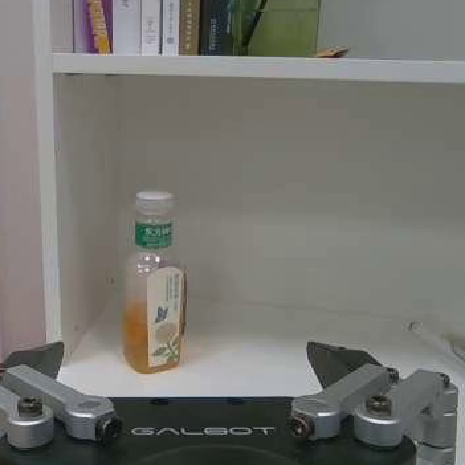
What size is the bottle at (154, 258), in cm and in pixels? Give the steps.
Real span ≈ 20.5 cm
Endpoints: (154, 191), (154, 371)
Span in pixels = 371 - 191 = 180 px
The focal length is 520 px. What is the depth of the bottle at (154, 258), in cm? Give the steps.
Distance from the camera = focal length * real span / span in pixels = 520 * 20.5 / 180 = 59.2 cm
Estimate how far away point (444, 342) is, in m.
0.653
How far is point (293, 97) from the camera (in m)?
0.697
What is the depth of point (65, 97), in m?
0.548
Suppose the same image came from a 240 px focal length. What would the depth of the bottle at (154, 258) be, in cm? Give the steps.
Distance from the camera = focal length * real span / span in pixels = 240 * 20.5 / 180 = 27.3 cm
